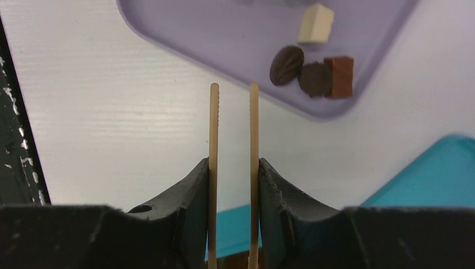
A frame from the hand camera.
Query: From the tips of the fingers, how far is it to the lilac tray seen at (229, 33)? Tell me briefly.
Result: 0.116 m in a straight line.
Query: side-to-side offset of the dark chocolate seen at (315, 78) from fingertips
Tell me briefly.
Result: Approximately 0.067 m right.
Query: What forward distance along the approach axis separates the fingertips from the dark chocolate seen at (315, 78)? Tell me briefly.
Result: It's 0.081 m.
